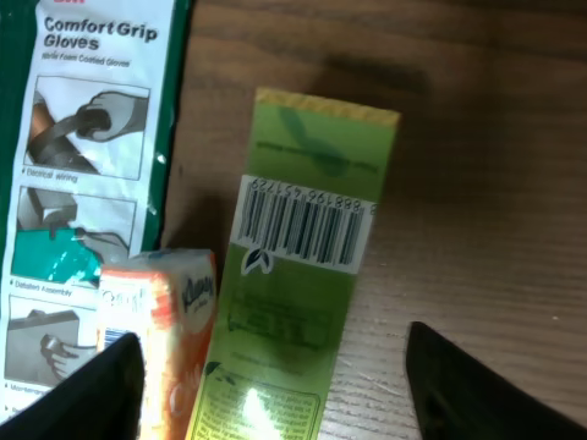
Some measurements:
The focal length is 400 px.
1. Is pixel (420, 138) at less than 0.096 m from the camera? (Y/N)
N
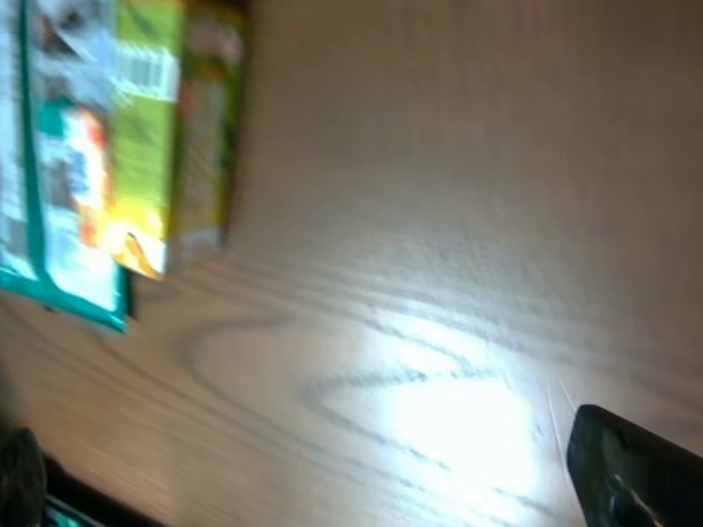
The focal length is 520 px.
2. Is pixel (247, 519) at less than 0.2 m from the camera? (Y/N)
N
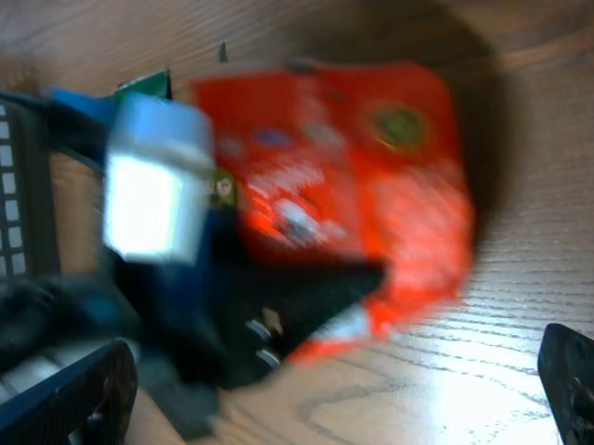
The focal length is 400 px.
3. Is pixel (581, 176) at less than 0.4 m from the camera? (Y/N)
Y
